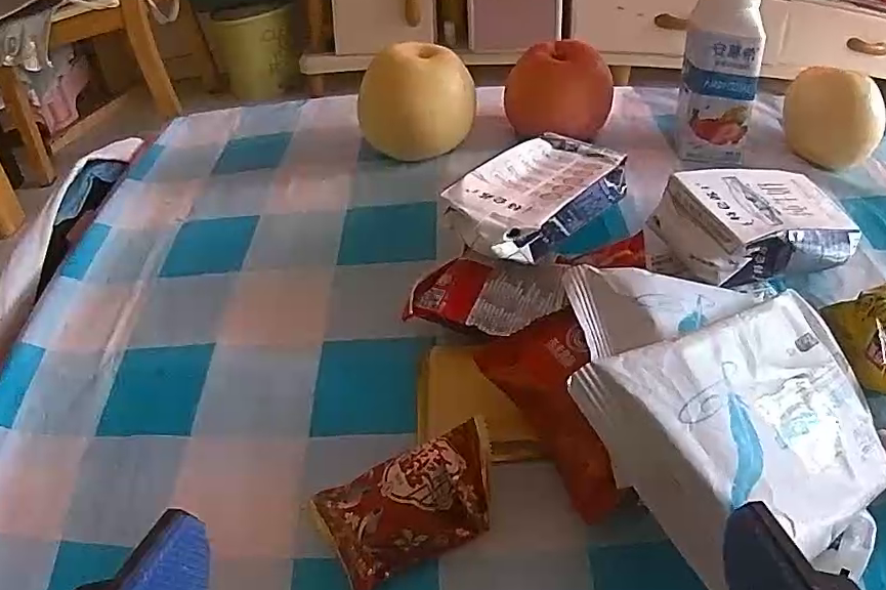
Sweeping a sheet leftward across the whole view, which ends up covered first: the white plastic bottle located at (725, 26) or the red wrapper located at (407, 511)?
The white plastic bottle.
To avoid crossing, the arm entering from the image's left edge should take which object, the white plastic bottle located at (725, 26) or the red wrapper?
The red wrapper.
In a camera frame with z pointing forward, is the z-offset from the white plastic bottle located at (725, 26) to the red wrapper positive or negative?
Negative.
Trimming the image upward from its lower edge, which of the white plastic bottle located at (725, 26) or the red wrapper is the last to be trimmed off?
The white plastic bottle.
